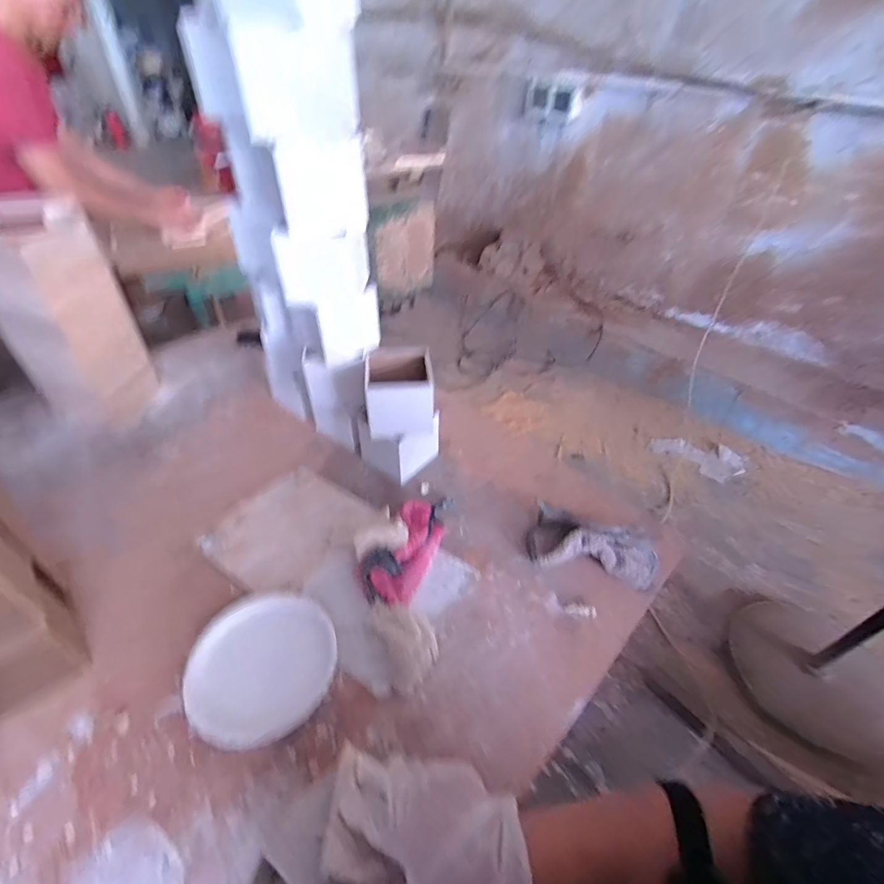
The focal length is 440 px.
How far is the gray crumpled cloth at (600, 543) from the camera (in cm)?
73.0
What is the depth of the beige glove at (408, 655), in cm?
60.5
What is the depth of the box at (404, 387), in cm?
79.5
